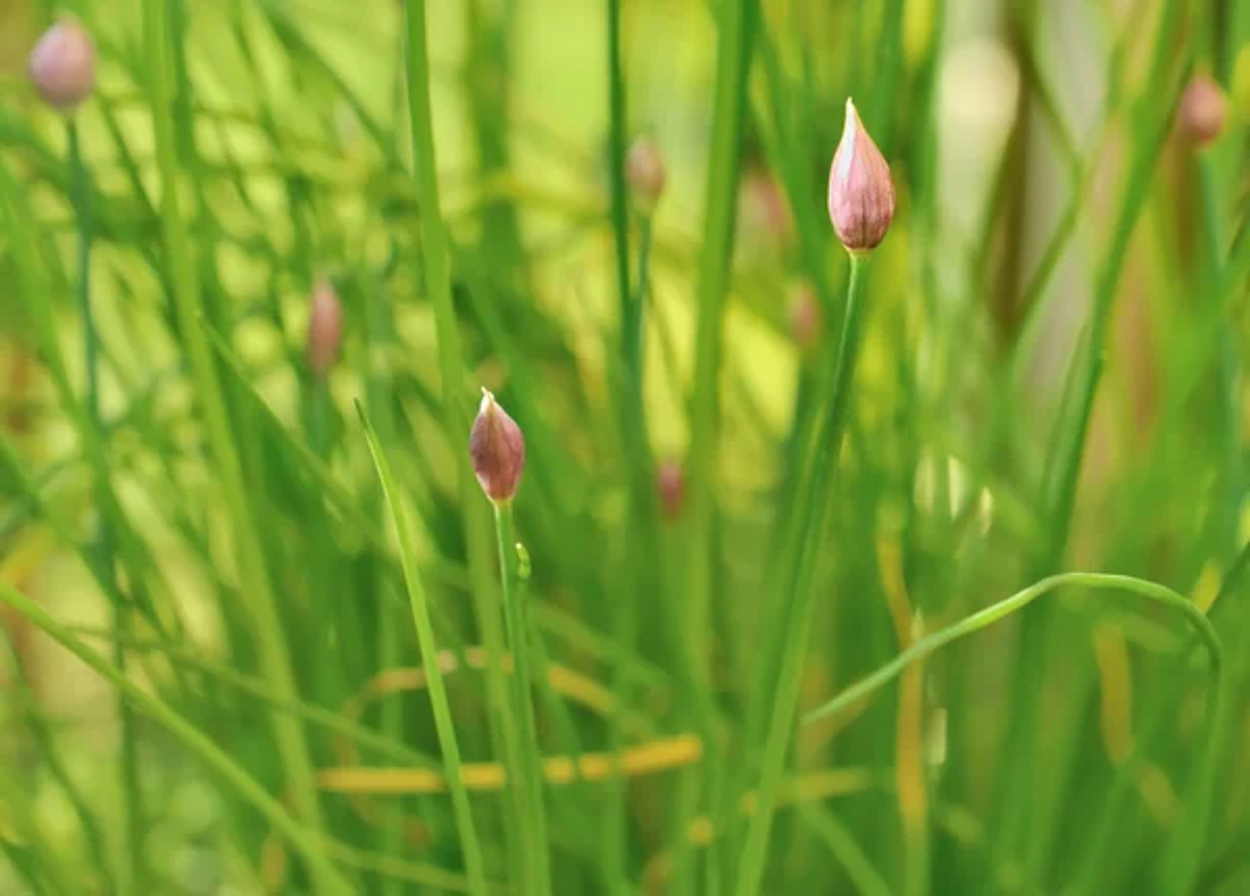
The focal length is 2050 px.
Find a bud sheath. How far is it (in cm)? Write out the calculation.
Pixel: (859, 188)
Endpoints: (851, 101), (863, 251)
Span in the image = sqrt((863 - 851)**2 + (251 - 101)**2) = 150 px
Physical span ~ 1.9 cm
Distance = focal length * physical span / span in the image = 2050 * 1.9 / 150 = 26.0 cm
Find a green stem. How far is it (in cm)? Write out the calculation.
Pixel: (1009, 611)
Endpoints: (805, 719), (1184, 599)
Span in the image = sqrt((1184 - 805)**2 + (719 - 599)**2) = 398 px
Physical span ~ 5.7 cm
Distance = focal length * physical span / span in the image = 2050 * 5.7 / 398 = 29.4 cm
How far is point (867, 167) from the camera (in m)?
0.26
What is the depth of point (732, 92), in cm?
30.7
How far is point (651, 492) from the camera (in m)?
0.43
